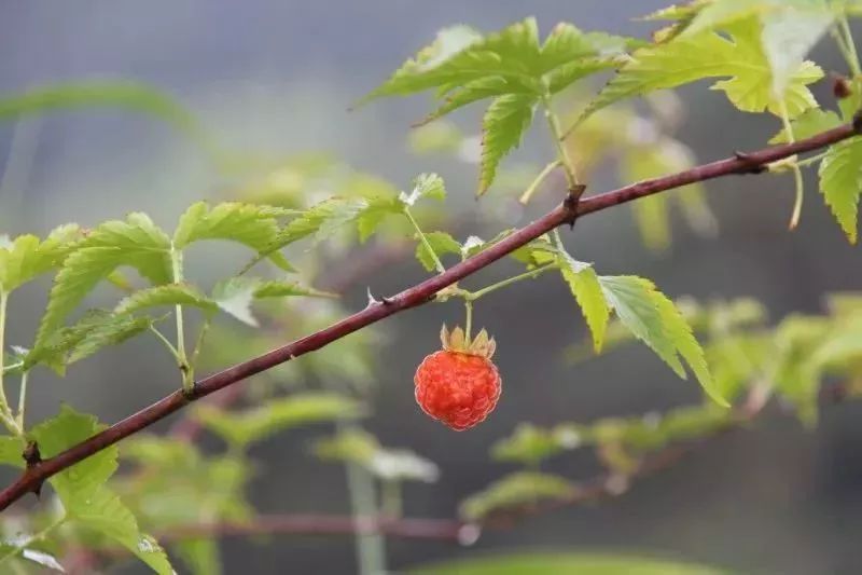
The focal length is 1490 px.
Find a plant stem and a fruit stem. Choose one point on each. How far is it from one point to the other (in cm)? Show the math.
Plant stem: pixel (180, 324), depth: about 25.0 cm
Fruit stem: pixel (509, 282), depth: about 24.3 cm
Offset in the image plane: about 5.5 cm
Depth offset = 25.0 - 24.3 = 0.7 cm
Distance = sqrt(offset in the image plane^2 + depth offset^2) = sqrt(5.5^2 + 0.7^2) = 5.5 cm
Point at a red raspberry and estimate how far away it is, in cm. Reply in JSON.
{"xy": [459, 381], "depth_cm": 26.0}
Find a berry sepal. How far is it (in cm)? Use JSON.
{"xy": [468, 342], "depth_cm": 26.5}
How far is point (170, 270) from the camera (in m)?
0.256
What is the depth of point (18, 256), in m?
0.247
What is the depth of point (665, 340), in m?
0.239
